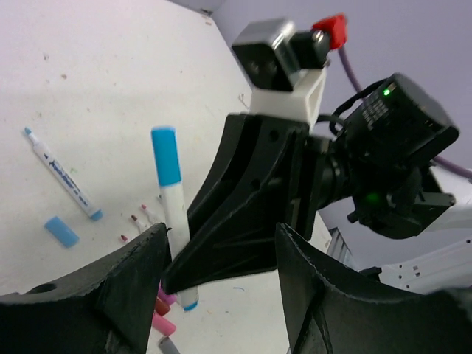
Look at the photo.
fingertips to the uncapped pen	22 centimetres
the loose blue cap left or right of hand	Left
